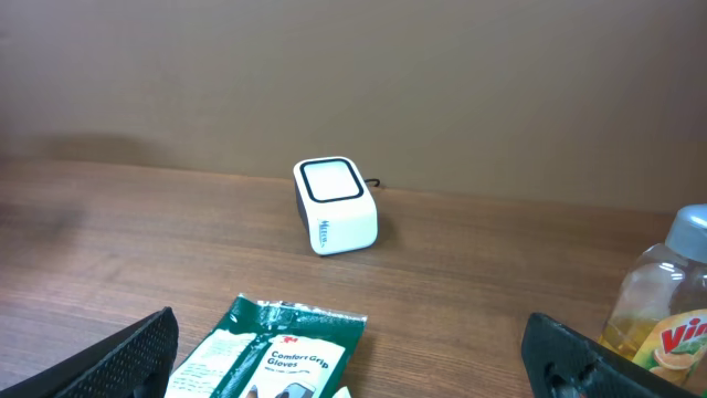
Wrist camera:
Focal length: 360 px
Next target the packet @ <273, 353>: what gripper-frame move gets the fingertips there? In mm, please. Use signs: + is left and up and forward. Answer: 63, -163, 138
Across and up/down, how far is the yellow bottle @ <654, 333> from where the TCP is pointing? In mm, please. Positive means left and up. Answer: -198, -105
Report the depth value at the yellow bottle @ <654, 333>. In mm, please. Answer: 232
